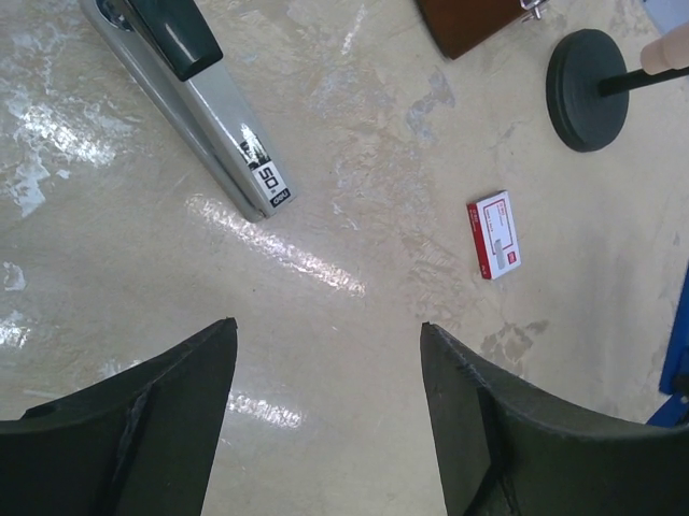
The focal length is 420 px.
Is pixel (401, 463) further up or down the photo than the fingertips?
Down
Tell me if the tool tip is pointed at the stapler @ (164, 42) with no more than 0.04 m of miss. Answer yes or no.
No
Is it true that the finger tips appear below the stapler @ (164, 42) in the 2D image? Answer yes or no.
Yes
